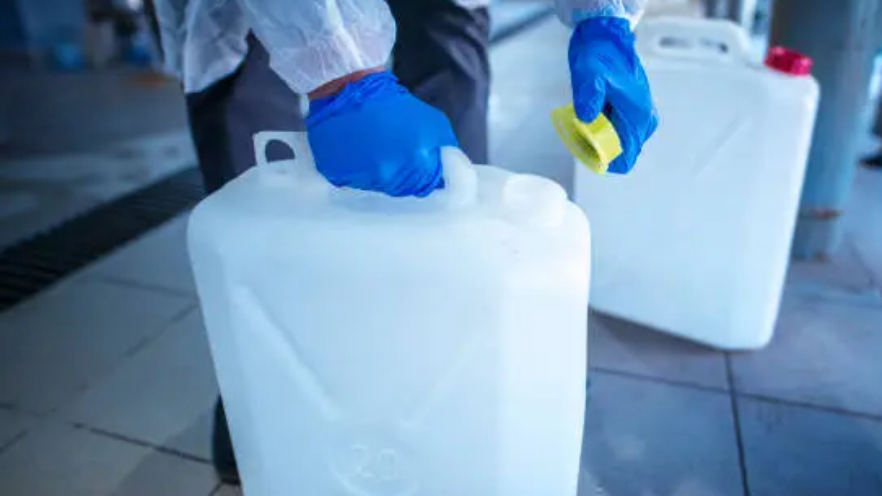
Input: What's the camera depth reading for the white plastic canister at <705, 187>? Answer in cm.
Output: The white plastic canister at <705, 187> sits about 91.2 cm away.
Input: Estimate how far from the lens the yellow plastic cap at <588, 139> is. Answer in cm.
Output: The camera is 60.8 cm from the yellow plastic cap at <588, 139>.
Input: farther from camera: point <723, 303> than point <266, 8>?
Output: Yes
